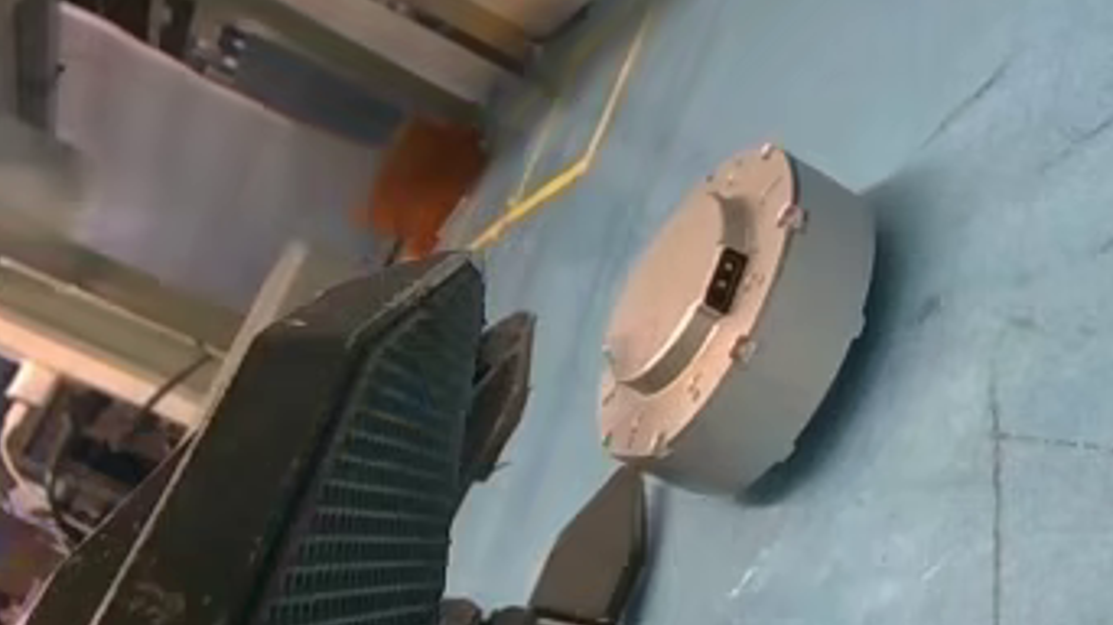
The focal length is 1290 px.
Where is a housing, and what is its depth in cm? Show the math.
Pixel: (743, 310)
Edge pixels: (651, 474), (816, 171)
Span in the image = √((816 − 651)² + (474 − 171)²) = 345 px
True span ≈ 9.8 cm
Depth = focal length × true span ÷ span in the image = 1290 × 9.8 ÷ 345 = 36.6 cm
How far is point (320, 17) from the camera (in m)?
1.108
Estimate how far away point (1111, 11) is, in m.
0.334
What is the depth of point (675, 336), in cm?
35.9
